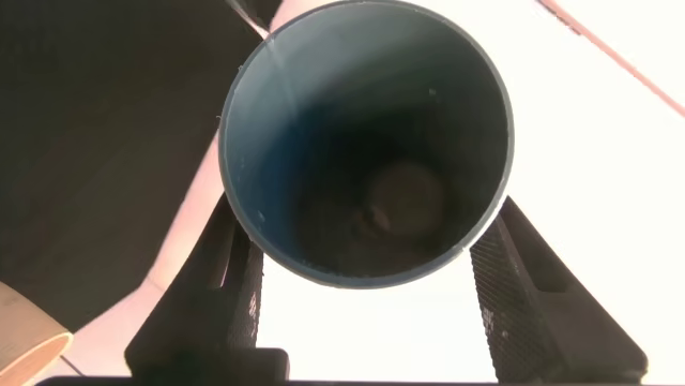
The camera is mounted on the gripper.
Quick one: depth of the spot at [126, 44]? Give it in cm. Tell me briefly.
The spot at [126, 44] sits 27.0 cm from the camera.
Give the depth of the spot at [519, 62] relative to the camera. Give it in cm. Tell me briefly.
The estimated depth of the spot at [519, 62] from the camera is 41.8 cm.
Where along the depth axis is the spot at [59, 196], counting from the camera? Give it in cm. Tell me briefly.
In this image, the depth of the spot at [59, 196] is roughly 33.0 cm.
